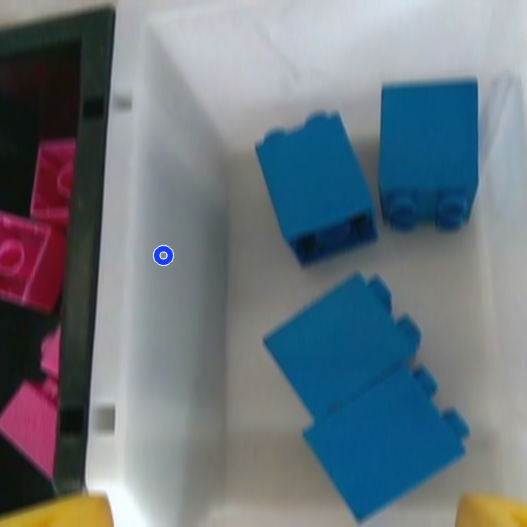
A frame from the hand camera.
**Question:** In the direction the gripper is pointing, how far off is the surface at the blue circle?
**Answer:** about 3.3 in

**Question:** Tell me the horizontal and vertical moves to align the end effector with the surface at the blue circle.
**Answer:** 1.4 in left, then 0.7 in up

